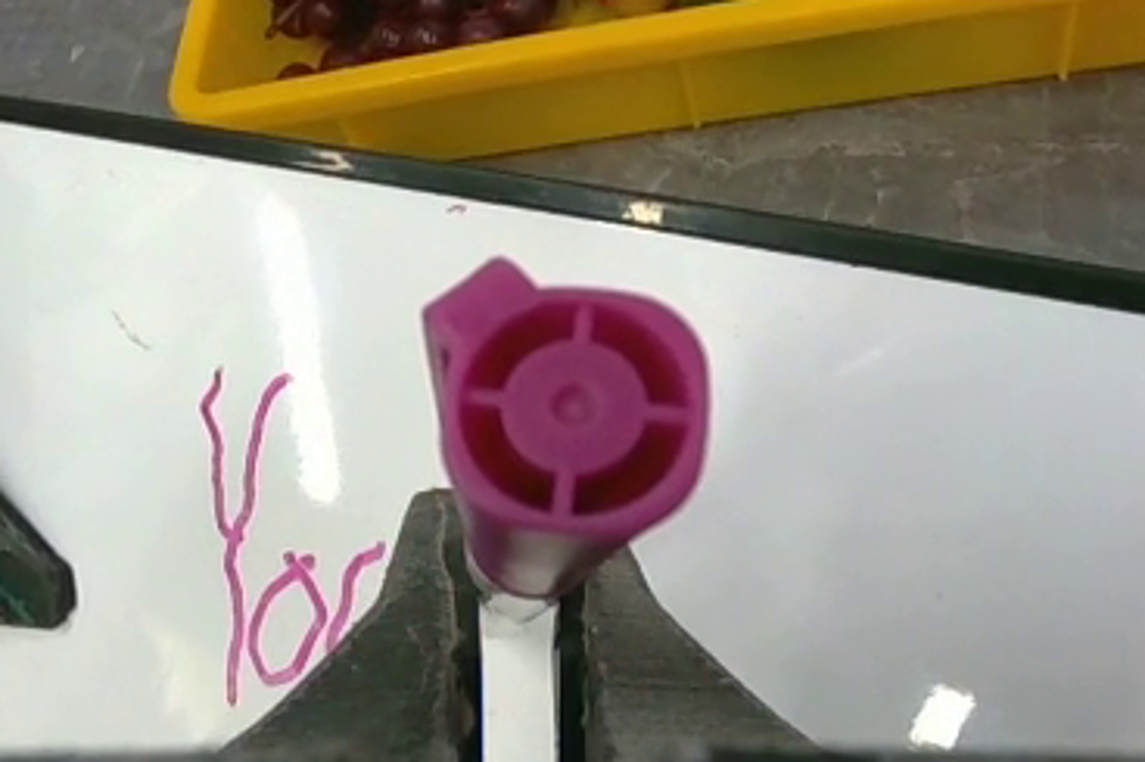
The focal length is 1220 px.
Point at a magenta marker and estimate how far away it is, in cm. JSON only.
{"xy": [570, 393], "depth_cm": 6.4}
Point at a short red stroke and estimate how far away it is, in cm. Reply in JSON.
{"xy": [231, 520], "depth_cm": 24.1}
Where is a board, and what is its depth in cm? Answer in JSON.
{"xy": [1022, 502], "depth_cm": 17.7}
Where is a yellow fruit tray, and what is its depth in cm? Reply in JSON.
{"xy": [1056, 13], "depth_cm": 38.3}
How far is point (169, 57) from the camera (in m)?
0.551
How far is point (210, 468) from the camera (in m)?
0.242
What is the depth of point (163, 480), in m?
0.247
